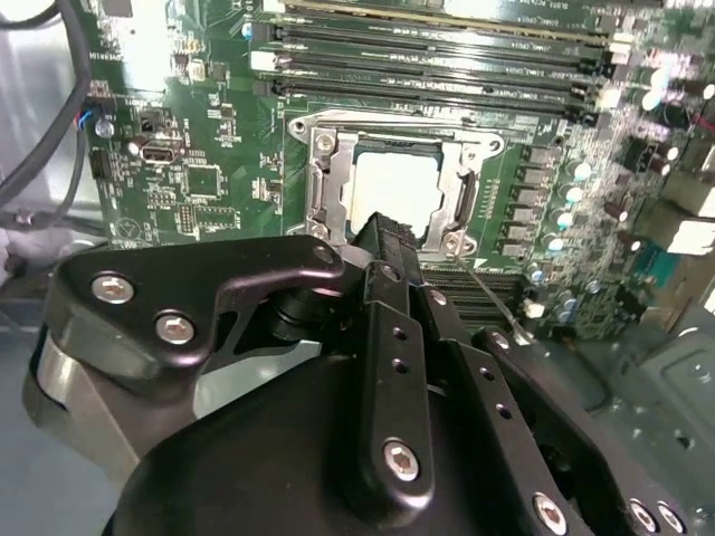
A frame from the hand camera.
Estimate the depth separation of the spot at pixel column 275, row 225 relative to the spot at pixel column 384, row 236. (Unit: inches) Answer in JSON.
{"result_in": 3.0}

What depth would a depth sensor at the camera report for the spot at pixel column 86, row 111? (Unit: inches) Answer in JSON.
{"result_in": 7.1}

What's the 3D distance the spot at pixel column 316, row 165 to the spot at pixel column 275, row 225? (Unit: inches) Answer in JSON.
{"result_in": 1.6}

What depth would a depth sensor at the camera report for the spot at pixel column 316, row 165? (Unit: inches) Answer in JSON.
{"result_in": 8.3}

